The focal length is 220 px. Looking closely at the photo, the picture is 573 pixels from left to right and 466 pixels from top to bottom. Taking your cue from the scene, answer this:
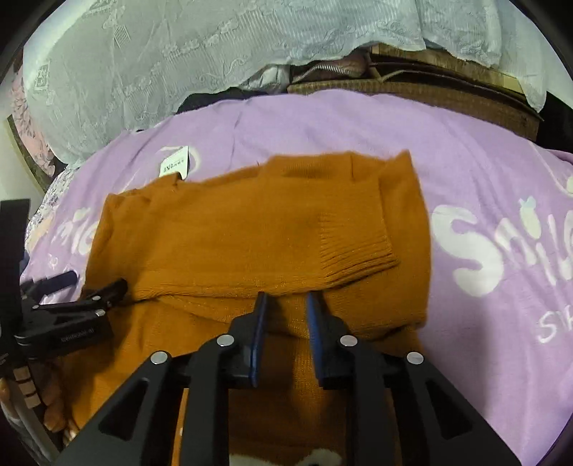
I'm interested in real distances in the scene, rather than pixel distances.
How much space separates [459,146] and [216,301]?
0.754 feet

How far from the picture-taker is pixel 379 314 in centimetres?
9.7

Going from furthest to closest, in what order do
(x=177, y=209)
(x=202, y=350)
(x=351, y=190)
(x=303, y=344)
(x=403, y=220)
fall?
(x=177, y=209) → (x=351, y=190) → (x=403, y=220) → (x=303, y=344) → (x=202, y=350)

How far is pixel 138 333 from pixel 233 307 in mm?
72

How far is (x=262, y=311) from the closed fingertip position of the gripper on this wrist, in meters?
0.034

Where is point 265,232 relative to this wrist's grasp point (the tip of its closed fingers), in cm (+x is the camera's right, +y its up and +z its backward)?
(-1.6, 4.3, -1.0)

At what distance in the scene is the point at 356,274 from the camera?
10.8 centimetres

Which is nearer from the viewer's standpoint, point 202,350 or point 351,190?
point 202,350

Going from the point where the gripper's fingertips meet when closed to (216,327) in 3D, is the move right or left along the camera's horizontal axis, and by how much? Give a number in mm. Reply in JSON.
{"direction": "left", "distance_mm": 41}

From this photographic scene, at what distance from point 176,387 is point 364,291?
9.6 cm

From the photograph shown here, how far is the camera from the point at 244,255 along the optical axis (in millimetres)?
132

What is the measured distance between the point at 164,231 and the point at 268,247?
9.7cm

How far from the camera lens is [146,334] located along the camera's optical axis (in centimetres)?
11.1

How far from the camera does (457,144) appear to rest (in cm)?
14.0

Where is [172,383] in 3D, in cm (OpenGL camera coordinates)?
(-4.1, -5.0, -5.8)

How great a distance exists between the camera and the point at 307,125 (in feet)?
0.699

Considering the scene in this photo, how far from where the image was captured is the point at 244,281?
12.0 centimetres

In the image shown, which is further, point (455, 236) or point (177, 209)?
point (177, 209)

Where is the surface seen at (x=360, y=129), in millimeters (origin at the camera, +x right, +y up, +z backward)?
(70, 109, -185)

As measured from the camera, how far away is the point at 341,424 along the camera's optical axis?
7.3 cm

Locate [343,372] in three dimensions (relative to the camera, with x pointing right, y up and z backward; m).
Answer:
(0.019, -0.045, -0.065)

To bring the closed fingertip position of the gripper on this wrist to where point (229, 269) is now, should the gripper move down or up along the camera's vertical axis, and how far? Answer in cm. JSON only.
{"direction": "up", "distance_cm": 2.1}

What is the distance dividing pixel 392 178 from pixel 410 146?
0.053 m

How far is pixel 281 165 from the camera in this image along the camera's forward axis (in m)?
0.180

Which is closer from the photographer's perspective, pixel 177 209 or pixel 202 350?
pixel 202 350

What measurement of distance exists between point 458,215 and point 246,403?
0.176 meters

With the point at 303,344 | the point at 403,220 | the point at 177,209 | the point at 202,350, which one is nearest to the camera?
the point at 202,350
